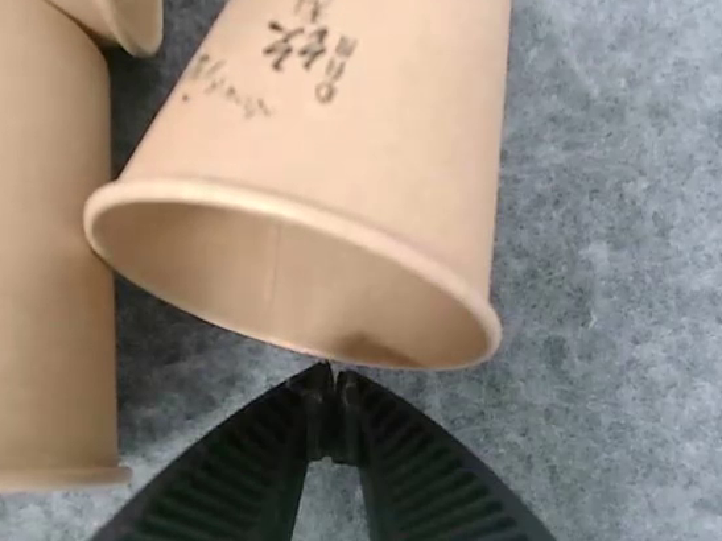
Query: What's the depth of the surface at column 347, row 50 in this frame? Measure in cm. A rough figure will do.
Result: Around 9 cm.
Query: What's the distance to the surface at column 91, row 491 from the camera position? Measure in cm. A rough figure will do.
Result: Around 13 cm.
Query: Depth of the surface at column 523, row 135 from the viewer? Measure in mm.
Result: Around 156 mm.
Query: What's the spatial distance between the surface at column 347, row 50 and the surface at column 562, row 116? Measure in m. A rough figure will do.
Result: Around 0.09 m.
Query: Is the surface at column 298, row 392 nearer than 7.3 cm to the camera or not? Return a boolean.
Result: False
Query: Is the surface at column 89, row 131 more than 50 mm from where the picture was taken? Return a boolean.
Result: True
